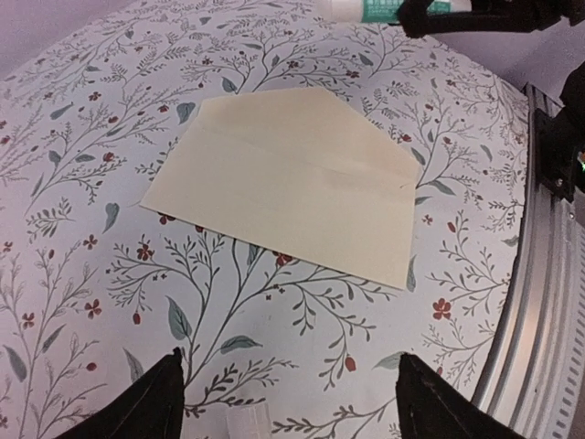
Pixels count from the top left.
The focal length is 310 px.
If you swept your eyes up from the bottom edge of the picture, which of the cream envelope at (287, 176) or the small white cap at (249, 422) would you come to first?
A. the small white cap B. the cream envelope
A. the small white cap
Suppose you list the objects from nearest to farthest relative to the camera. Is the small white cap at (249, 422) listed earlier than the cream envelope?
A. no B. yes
B. yes
